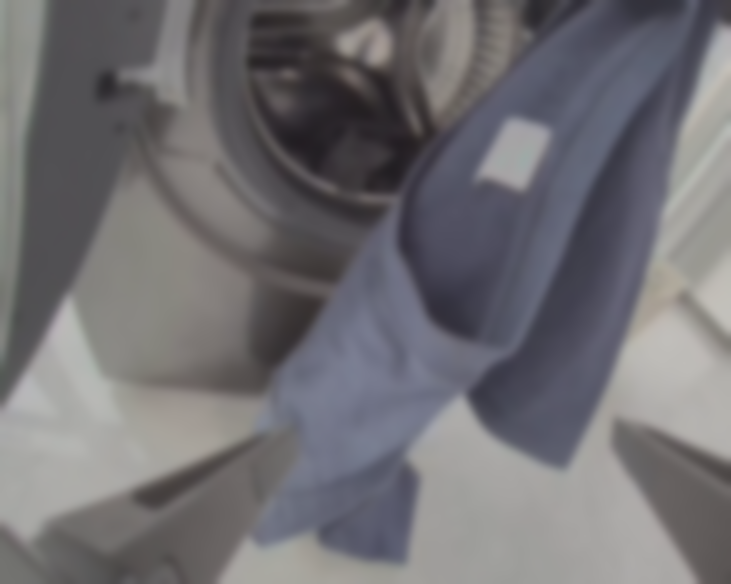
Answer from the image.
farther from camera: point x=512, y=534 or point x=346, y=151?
point x=512, y=534
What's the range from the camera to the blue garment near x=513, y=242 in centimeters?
12.5 centimetres
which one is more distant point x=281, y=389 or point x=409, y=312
point x=281, y=389
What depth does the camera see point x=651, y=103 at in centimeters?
9.8 centimetres
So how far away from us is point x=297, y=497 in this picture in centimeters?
26.8 centimetres
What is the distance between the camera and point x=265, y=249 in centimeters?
32.3 centimetres
